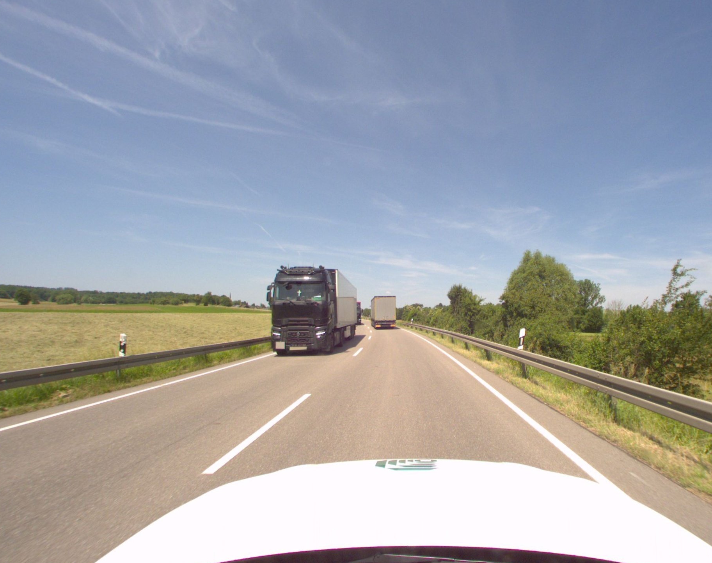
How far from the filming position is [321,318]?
17225 millimetres

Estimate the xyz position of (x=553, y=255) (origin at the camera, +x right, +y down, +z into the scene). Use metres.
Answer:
(36.02, -4.77, 65.53)

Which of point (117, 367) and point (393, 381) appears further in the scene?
point (117, 367)

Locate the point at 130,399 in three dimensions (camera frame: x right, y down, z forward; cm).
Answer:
(-444, 237, 800)

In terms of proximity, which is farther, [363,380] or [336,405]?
[363,380]

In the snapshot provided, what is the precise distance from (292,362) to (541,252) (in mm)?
62520

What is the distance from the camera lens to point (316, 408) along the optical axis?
21.3 feet

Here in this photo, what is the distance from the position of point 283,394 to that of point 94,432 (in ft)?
10.0

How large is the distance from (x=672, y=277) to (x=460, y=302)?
29.5 meters

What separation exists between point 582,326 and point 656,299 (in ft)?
31.2

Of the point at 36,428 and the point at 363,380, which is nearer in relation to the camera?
the point at 36,428

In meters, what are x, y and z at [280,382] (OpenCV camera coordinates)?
(-1.79, 2.45, 9.38)

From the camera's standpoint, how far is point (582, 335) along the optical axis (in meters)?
19.0

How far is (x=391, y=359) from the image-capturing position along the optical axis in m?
13.7

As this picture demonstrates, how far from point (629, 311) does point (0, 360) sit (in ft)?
111

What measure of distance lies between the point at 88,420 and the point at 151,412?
828 millimetres

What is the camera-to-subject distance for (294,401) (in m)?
7.04

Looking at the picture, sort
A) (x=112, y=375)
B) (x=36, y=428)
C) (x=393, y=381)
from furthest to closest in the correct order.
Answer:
(x=112, y=375)
(x=393, y=381)
(x=36, y=428)

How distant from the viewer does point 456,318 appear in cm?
3892

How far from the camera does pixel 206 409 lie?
22.2ft

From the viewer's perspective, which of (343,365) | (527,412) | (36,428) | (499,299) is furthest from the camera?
(499,299)

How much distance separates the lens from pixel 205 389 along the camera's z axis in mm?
8850

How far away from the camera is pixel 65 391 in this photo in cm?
860
